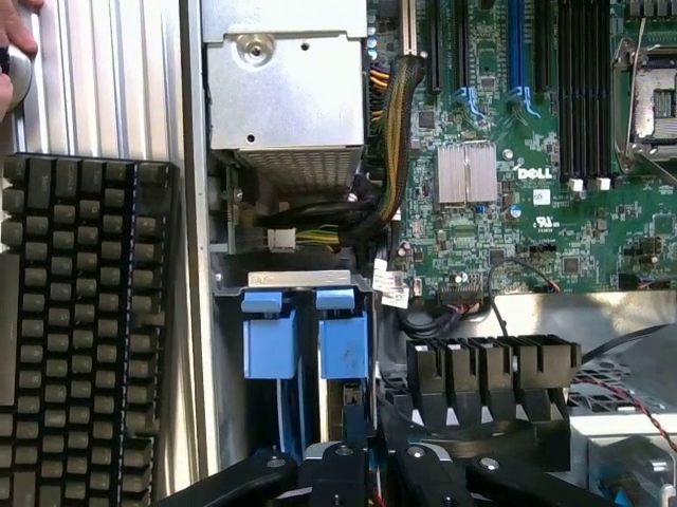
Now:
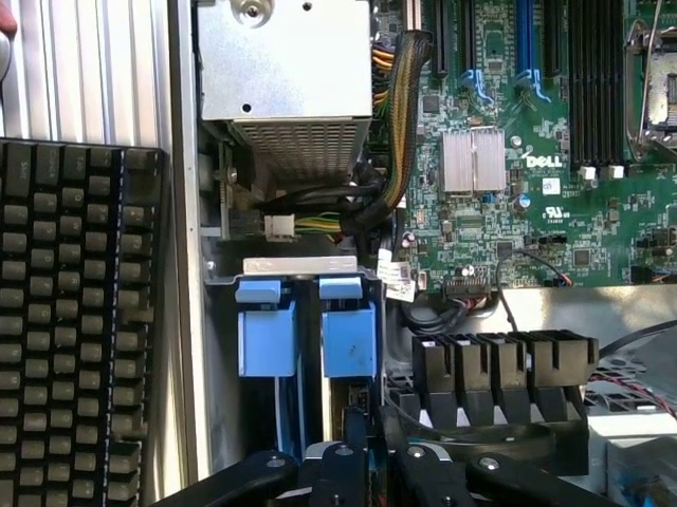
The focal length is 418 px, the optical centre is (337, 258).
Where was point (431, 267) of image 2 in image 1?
[426, 274]
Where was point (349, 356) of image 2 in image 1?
[344, 359]
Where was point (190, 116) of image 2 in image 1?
[200, 142]
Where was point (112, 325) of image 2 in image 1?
[126, 328]
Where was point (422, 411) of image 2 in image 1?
[414, 410]
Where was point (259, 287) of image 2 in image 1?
[262, 299]
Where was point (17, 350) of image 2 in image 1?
[38, 351]
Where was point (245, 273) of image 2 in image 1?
[250, 285]
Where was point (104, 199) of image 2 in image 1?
[119, 210]
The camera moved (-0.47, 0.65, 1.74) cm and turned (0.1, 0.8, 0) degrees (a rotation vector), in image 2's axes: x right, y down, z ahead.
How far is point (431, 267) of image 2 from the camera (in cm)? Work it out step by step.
Match in image 1: (426, 274)
Lens distortion: small
Corrected for the turn = (426, 274) rotated by (-0.1, -0.8, 0) degrees = (420, 275)
Parallax in x = 420 - 431 = -11 px
Pixels from centre = 420 - 337 = 83 px
Depth = (focal length × move right - pixels from centre × move ahead) / parallax = (418 × (-0.47) - 83 × 1.74) / (-11) = (-196.46 - 144.42) / (-11) = -340.88 / (-11) = 31.0 cm
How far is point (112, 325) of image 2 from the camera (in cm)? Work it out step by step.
Match in image 1: (126, 328)
Lens distortion: small
Corrected for the turn = (126, 328) rotated by (-0.1, -0.8, 0) degrees = (119, 329)
Parallax in x = 119 - 112 = 7 px, too small to triangulate
Depth ≈ 29.2 cm
